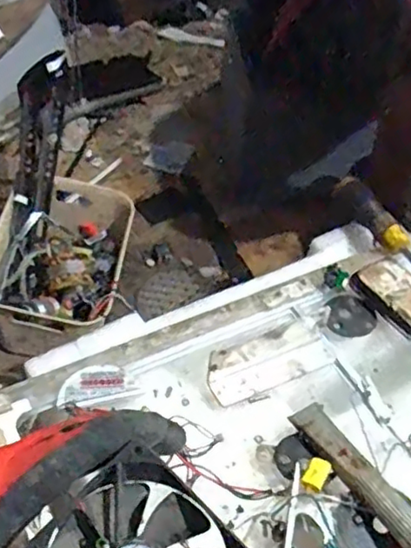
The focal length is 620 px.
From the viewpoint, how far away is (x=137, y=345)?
645 mm

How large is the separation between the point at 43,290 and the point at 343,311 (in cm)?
48.2

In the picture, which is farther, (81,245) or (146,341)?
(81,245)

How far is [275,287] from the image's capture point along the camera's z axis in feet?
2.340

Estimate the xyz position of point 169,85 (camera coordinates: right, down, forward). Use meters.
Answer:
(-0.091, -0.435, 1.566)

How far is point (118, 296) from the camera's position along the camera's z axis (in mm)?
926

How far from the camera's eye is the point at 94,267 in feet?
3.226

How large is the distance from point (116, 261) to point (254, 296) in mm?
344

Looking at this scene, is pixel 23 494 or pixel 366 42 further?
pixel 366 42

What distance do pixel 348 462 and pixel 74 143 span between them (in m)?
1.044

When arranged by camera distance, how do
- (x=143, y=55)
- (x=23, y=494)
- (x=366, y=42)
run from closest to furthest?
(x=23, y=494), (x=366, y=42), (x=143, y=55)

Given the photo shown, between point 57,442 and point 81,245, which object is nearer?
point 57,442

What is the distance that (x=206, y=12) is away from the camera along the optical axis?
1.811m

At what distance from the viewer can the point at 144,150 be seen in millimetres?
1402

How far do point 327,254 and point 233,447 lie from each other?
297mm

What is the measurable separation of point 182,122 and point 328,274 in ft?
2.712

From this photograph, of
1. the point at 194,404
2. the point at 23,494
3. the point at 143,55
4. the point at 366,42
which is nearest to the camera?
the point at 23,494

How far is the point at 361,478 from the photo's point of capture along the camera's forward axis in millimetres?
524

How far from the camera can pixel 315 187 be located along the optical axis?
1178mm

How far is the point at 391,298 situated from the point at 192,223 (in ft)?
1.977

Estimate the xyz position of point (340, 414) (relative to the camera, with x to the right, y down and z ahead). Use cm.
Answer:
(13.0, 13.8, 60.0)

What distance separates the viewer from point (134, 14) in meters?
2.041

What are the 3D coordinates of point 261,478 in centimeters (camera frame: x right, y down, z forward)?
(5.1, 18.4, 54.2)
